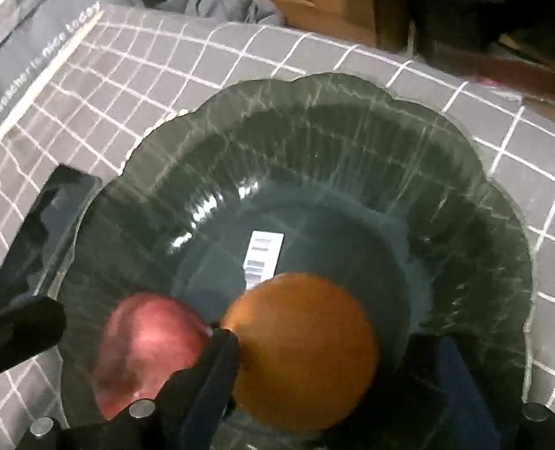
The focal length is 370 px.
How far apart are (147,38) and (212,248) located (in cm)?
25.1

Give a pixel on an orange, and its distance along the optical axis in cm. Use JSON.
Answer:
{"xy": [302, 352], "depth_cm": 12.1}

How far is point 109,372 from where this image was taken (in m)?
0.142

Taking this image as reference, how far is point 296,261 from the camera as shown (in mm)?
201

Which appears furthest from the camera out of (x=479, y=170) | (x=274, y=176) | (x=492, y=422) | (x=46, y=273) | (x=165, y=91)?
(x=165, y=91)

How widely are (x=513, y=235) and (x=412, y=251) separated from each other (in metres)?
0.058

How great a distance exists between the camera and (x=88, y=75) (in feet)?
1.146

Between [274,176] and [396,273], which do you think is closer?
[396,273]

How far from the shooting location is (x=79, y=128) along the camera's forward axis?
32.3cm

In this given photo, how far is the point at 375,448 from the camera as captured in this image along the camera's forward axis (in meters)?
0.143

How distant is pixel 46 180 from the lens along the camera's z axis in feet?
1.016

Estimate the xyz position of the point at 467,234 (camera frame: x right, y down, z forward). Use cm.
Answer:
(8.3, 0.4, 14.6)

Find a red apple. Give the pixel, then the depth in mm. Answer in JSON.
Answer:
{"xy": [147, 358], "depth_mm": 141}

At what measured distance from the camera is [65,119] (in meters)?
0.334

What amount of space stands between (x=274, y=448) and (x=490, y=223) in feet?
0.495

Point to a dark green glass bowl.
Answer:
(329, 117)

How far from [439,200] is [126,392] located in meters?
0.166

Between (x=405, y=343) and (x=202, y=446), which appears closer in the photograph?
(x=202, y=446)

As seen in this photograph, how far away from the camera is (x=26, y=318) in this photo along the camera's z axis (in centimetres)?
9.9

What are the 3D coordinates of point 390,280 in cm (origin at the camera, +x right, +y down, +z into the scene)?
(5.6, 2.8, 17.7)
